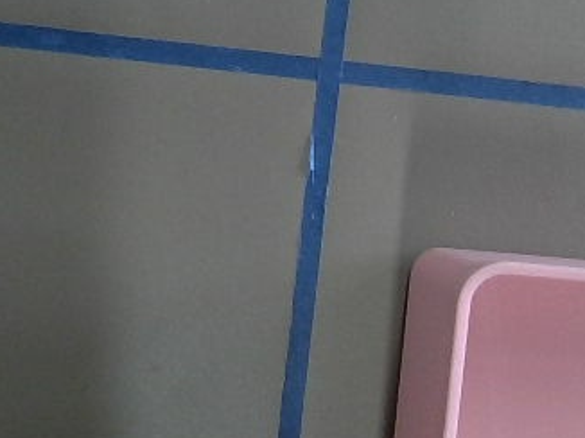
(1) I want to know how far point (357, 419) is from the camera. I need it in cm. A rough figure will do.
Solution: Maybe 38 centimetres.
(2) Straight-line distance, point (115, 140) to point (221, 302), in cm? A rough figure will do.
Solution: I get 8 centimetres.
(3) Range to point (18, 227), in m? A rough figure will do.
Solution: Maybe 0.36 metres.
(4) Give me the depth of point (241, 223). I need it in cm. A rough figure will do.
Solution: Its depth is about 37 centimetres.
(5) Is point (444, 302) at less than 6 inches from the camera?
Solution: No.
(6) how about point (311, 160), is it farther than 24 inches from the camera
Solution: No.
